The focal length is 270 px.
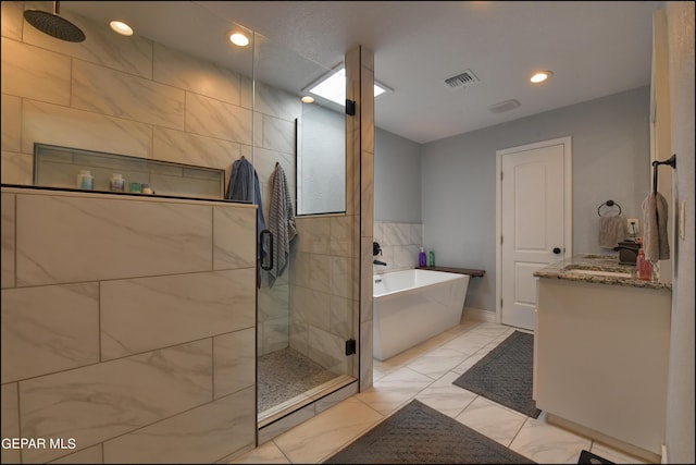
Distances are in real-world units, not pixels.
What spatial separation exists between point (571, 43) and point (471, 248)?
243cm

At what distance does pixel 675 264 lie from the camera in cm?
113

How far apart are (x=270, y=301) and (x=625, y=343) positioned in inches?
88.8

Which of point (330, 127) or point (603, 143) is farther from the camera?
point (603, 143)

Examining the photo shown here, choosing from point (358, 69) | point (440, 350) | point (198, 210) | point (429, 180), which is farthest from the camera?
point (429, 180)

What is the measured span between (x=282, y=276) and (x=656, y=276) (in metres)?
2.38

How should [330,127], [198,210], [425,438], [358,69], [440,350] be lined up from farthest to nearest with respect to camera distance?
[440,350] > [330,127] > [358,69] > [425,438] > [198,210]

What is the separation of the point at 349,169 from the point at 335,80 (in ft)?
2.28

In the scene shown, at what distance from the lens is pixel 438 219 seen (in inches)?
151

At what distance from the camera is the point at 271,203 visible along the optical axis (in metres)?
2.29

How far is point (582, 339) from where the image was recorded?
1.46m

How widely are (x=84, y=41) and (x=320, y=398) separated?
205 cm

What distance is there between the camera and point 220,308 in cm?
121

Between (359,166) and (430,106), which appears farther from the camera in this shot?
(430,106)

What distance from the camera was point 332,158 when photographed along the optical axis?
83.8 inches

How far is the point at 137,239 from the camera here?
101 cm

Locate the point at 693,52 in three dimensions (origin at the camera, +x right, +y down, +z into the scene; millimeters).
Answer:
(1046, -544, 805)

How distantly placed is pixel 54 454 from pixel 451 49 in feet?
8.89

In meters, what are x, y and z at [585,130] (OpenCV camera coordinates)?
(2.40, -1.03, 2.69)

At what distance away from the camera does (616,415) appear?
4.47ft

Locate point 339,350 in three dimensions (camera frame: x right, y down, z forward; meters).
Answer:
(-0.06, 0.87, 1.98)

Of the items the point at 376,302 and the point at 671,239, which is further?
the point at 376,302

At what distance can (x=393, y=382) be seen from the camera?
6.54ft
